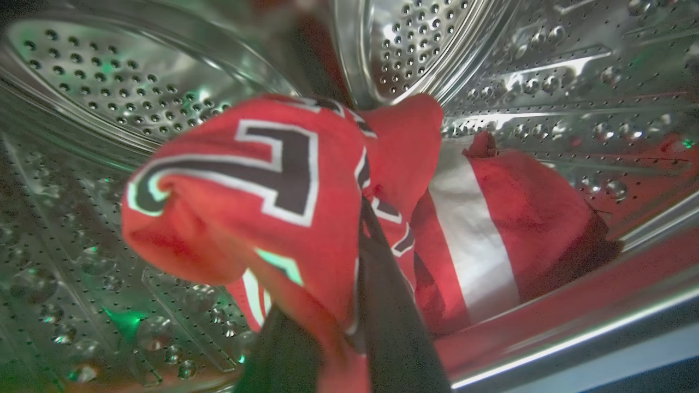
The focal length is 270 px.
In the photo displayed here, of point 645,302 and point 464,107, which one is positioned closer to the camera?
point 645,302

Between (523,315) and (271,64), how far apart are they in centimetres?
33.5

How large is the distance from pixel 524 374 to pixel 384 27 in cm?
33.4

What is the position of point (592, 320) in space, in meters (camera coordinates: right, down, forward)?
(0.130, 0.070, 0.138)

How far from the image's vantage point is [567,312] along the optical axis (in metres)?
0.15

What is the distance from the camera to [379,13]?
0.29 m

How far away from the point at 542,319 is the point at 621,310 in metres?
0.04

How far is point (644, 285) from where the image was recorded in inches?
5.16

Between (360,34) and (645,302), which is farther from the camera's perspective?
(360,34)

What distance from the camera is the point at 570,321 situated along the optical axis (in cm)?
14.4

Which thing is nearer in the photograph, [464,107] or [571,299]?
[571,299]

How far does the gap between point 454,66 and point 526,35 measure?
3.37 inches

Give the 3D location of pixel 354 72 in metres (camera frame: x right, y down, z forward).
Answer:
(0.008, -0.146, 0.337)

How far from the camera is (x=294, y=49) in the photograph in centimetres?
30.4

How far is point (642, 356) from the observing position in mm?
121

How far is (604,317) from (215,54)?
385mm

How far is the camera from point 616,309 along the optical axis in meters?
0.13

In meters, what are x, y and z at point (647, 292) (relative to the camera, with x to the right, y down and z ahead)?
(0.151, 0.052, 0.128)

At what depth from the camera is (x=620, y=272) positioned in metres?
0.14

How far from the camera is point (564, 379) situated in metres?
0.14

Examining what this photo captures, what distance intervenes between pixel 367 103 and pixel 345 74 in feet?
0.17
